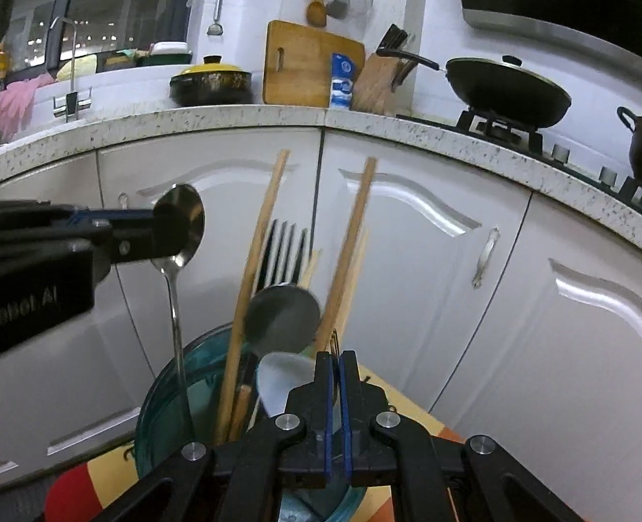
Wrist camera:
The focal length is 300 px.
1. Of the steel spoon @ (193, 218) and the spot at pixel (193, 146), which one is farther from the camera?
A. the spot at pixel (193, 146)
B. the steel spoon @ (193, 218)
A
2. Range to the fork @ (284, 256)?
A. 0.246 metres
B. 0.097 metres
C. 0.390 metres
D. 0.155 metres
D
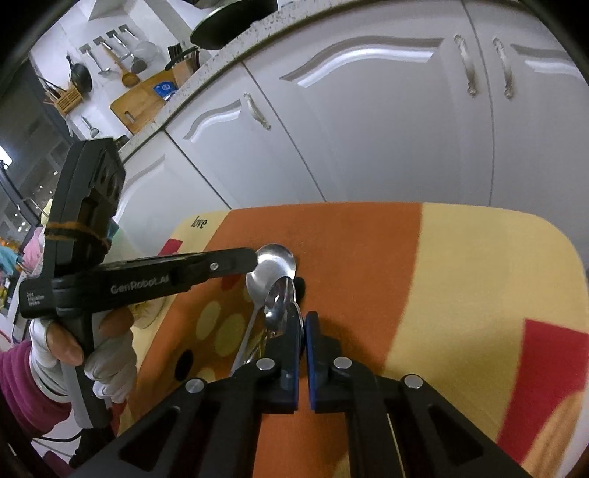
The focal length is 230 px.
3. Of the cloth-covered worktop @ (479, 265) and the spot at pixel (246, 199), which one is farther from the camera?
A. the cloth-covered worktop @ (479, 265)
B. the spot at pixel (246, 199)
B
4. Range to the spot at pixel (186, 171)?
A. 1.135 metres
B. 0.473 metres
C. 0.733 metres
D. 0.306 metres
C
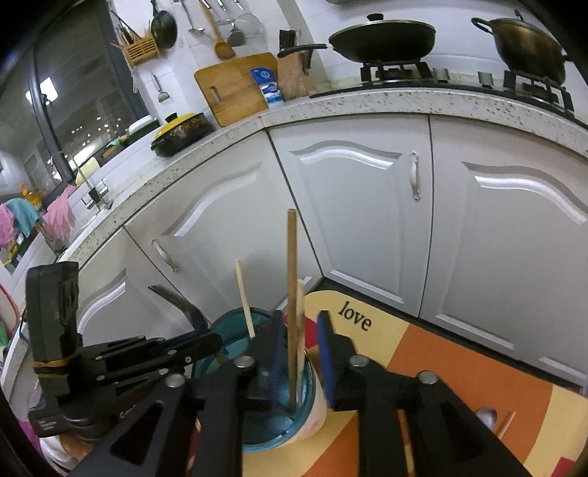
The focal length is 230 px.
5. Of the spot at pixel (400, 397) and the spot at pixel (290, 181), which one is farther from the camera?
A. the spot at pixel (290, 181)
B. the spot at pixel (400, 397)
A
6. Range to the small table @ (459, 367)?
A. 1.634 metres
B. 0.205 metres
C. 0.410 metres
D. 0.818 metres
B
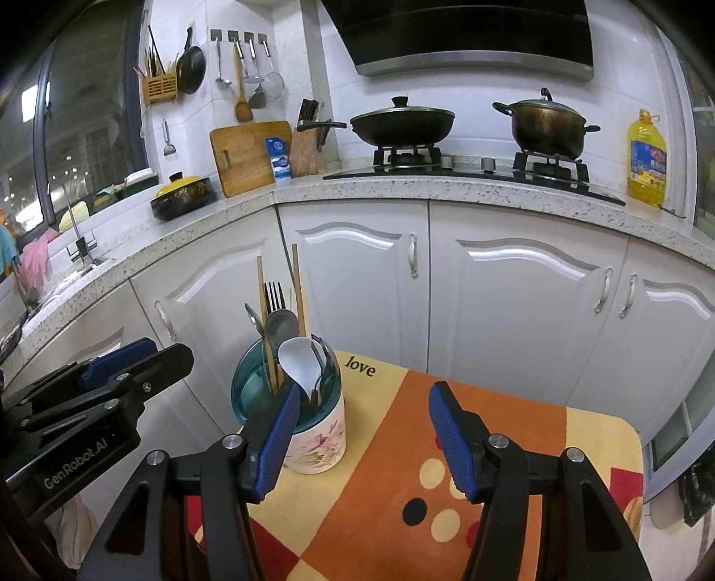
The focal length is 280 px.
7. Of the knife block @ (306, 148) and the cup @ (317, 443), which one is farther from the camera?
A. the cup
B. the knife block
B
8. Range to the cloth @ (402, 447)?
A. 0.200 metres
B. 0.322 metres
B
